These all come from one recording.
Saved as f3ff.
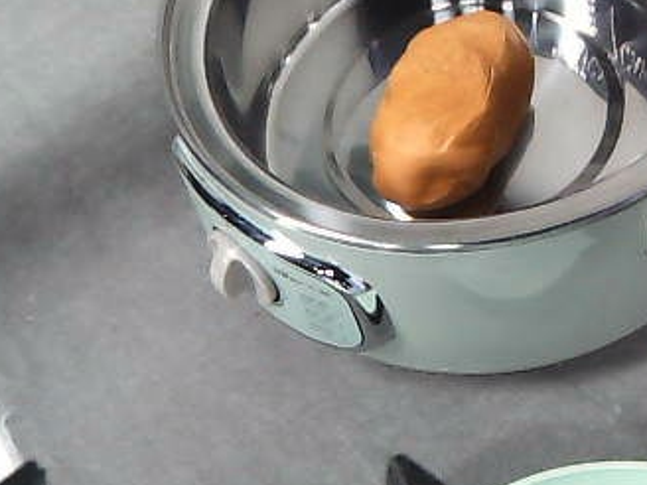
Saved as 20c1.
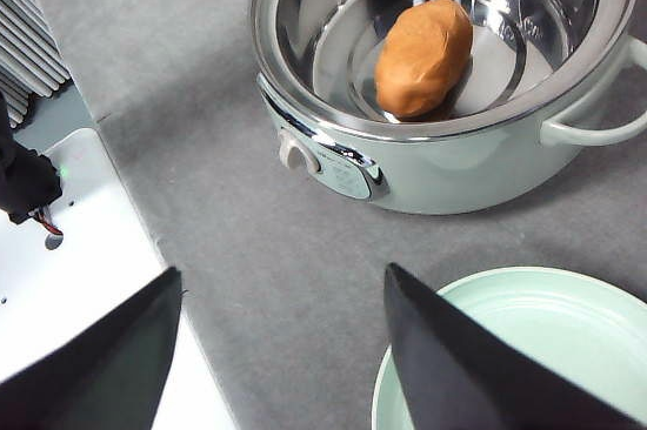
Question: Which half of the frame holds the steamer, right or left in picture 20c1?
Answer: Right.

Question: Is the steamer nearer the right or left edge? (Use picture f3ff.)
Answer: Right.

